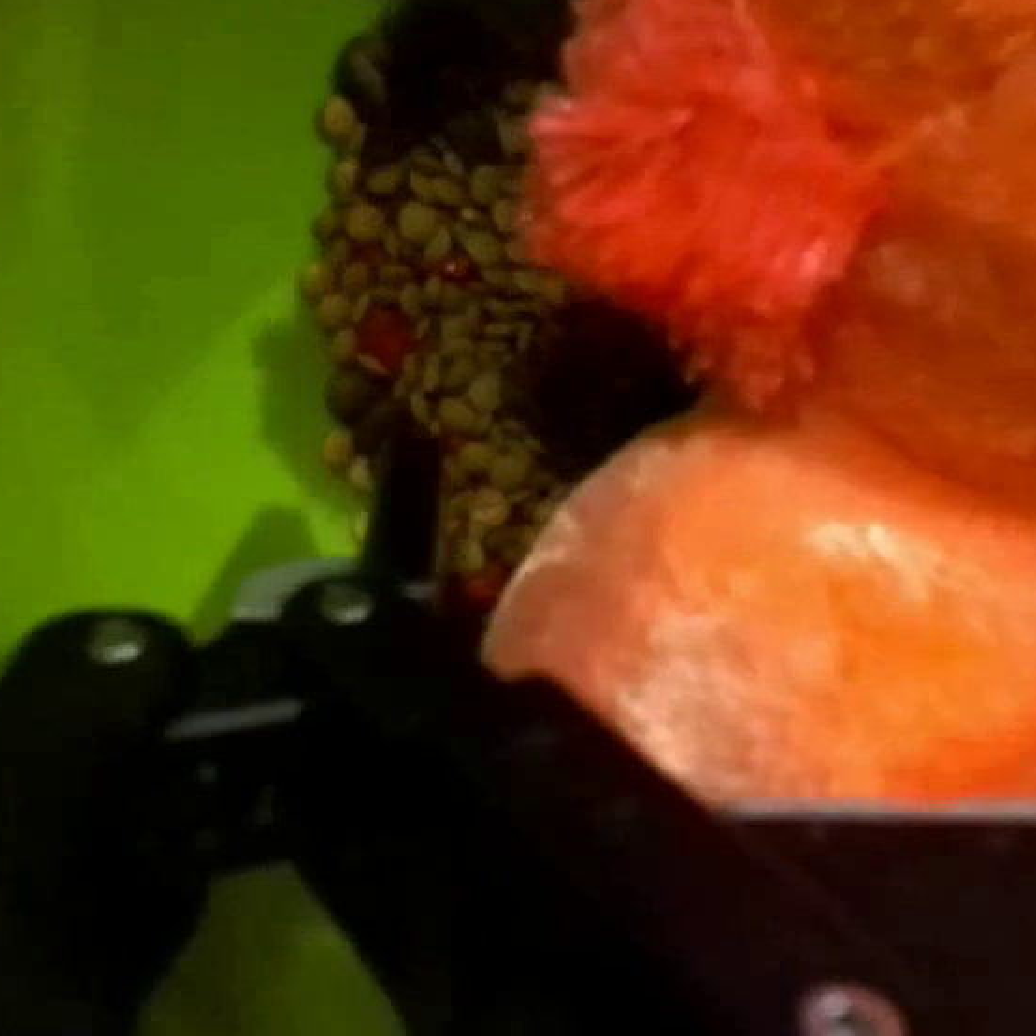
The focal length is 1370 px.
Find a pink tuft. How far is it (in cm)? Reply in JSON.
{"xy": [705, 197], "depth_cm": 12.2}
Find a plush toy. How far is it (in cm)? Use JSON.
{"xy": [1012, 141], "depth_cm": 11.2}
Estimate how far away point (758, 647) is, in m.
0.118
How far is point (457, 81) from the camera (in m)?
0.195
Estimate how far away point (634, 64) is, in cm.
12.4
